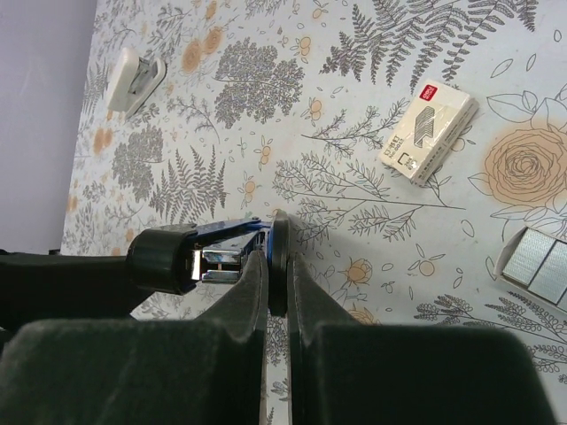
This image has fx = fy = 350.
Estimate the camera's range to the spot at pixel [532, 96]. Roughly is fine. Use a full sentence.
Looking through the camera, the spot at pixel [532, 96] is about 18 centimetres away.
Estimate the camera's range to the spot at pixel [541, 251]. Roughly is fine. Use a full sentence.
Looking through the camera, the spot at pixel [541, 251] is about 16 centimetres away.
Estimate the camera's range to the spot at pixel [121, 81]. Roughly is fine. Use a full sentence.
Looking through the camera, the spot at pixel [121, 81] is about 44 centimetres away.
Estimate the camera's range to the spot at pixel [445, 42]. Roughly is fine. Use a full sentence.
Looking through the camera, the spot at pixel [445, 42] is about 21 centimetres away.
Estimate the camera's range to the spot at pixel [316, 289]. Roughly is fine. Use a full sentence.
Looking through the camera, the spot at pixel [316, 289] is about 10 centimetres away.
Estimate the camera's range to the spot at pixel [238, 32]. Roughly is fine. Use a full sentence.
Looking through the camera, the spot at pixel [238, 32] is about 35 centimetres away.
